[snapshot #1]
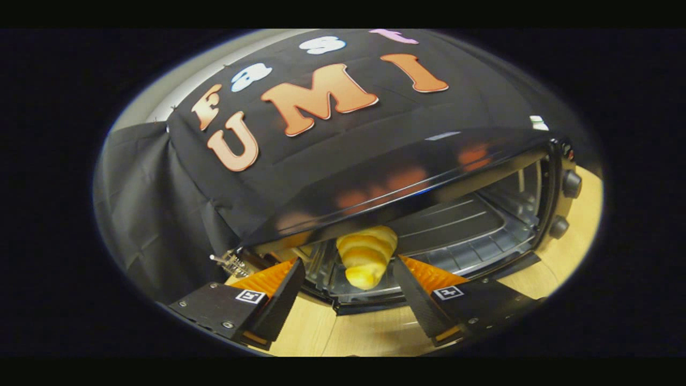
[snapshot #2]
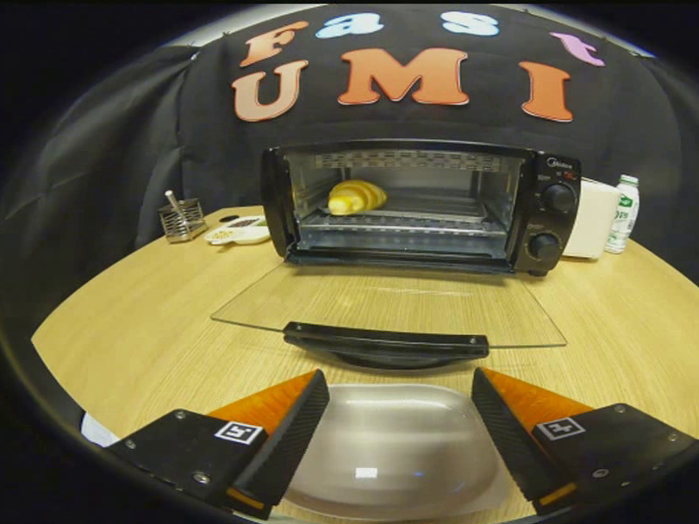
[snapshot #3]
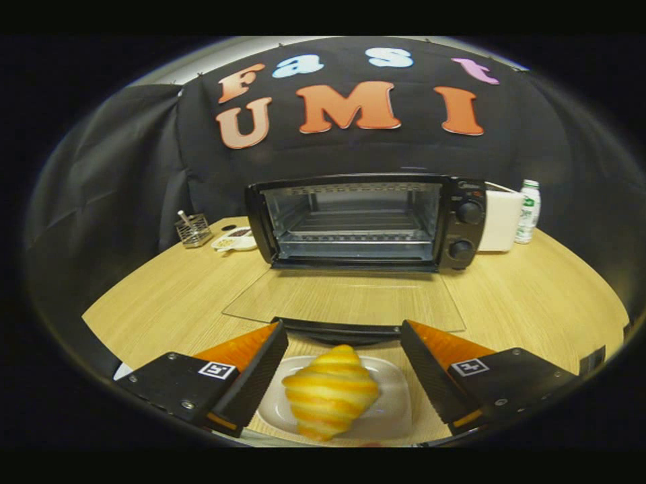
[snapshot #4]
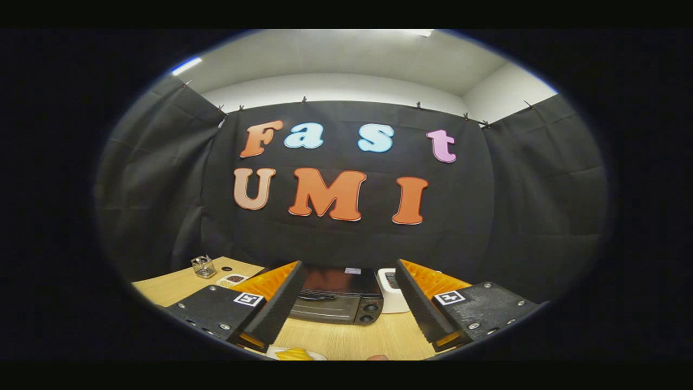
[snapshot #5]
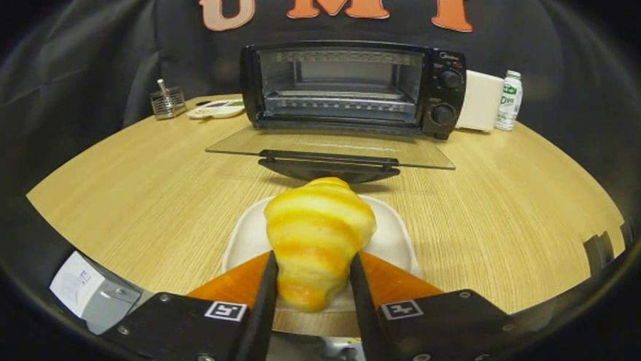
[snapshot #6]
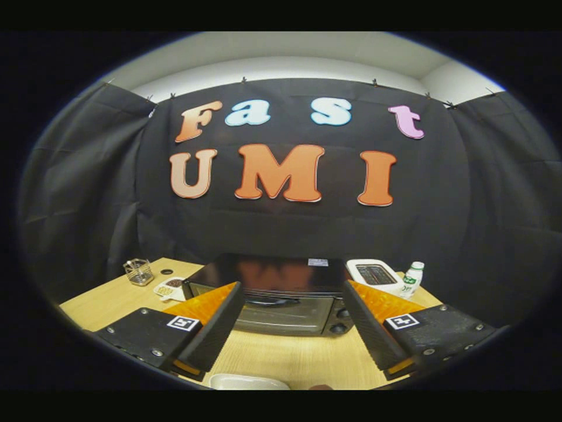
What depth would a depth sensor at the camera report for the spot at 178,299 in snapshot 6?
The camera sees the spot at 178,299 in snapshot 6 at a depth of 0.487 meters.
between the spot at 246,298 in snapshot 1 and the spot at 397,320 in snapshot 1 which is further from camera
Of the pair the spot at 246,298 in snapshot 1 and the spot at 397,320 in snapshot 1, the one farther out is the spot at 397,320 in snapshot 1.
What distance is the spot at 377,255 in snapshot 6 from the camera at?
Measured from the camera, the spot at 377,255 in snapshot 6 is 0.786 meters away.
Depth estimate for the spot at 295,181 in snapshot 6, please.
Looking through the camera, the spot at 295,181 in snapshot 6 is about 0.806 meters away.
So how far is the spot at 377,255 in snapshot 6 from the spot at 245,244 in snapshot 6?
The estimated distance from the spot at 245,244 in snapshot 6 to the spot at 377,255 in snapshot 6 is 0.631 meters.
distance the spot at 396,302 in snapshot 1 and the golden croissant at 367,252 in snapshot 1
The spot at 396,302 in snapshot 1 and the golden croissant at 367,252 in snapshot 1 are 0.103 meters apart.
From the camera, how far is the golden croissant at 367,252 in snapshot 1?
From where the picture was taken, the golden croissant at 367,252 in snapshot 1 is about 0.166 meters away.
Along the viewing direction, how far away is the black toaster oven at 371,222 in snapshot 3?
Measured from the camera, the black toaster oven at 371,222 in snapshot 3 is 0.414 meters away.
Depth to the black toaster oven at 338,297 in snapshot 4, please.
Relative to the camera, the black toaster oven at 338,297 in snapshot 4 sits at a depth of 0.408 meters.
